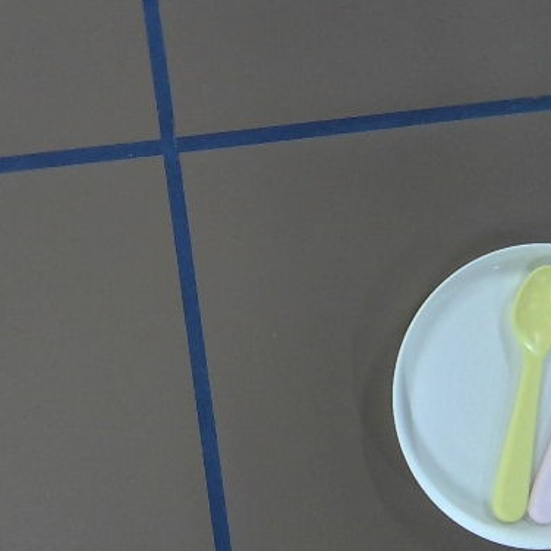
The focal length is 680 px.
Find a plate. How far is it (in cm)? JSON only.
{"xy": [457, 371], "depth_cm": 42.3}
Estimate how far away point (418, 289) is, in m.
0.429
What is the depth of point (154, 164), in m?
0.417
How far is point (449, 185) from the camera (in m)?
0.429
